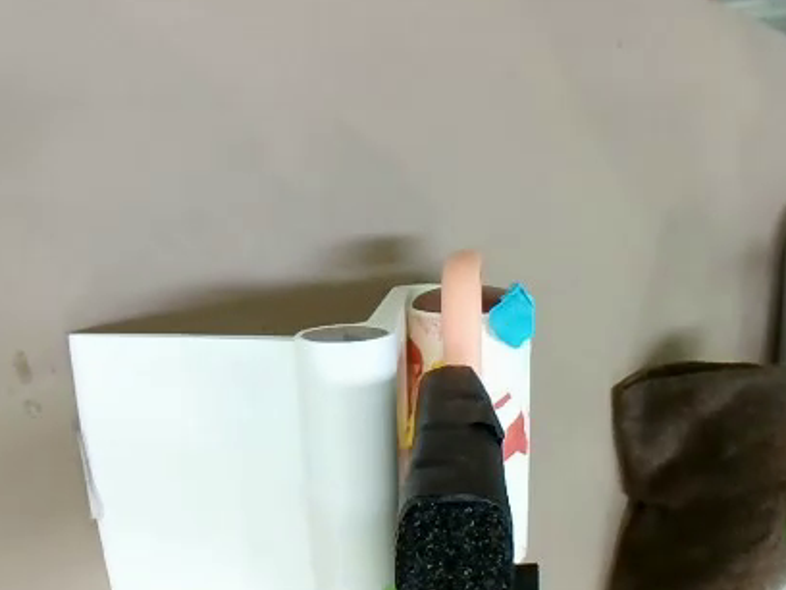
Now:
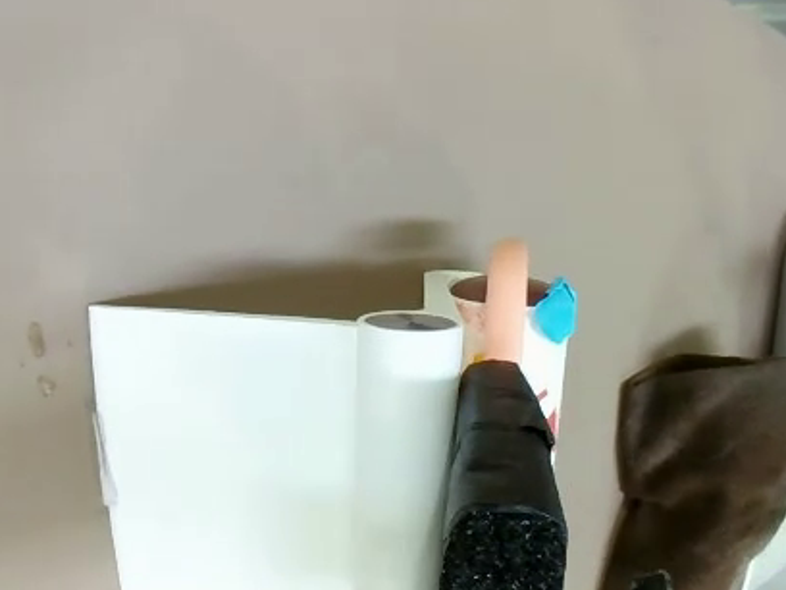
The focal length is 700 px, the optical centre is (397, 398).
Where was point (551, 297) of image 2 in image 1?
[506, 303]
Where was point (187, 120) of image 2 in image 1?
[151, 157]
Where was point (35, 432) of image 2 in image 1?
[26, 452]
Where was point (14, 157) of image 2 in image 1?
out of view
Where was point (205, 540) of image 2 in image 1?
[183, 548]
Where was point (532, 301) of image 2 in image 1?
[486, 308]
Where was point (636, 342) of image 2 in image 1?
[626, 345]
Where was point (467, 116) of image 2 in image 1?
[429, 133]
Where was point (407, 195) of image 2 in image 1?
[372, 214]
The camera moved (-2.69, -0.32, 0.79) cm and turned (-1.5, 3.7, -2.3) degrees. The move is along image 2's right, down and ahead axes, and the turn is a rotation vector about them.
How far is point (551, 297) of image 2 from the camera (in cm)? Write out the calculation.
In image 1: (506, 303)
Lens distortion: small
Corrected for the turn = (506, 303) rotated by (1.5, -3.7, 2.3) degrees = (464, 289)
Shift in x = 464 - 551 = -87 px
Pixels from centre = 464 - 397 = 67 px
Depth = (focal length * move right - pixels from centre * move ahead) / shift = (700 * (-2.69) - 67 * 0.79) / (-87) = (-1883 - 52.93) / (-87) = -1935.93 / (-87) = 22.3 cm
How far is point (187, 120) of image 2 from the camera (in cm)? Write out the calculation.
In image 1: (151, 157)
Lens distortion: too large to triangulate
Estimated depth ≈ 19.6 cm
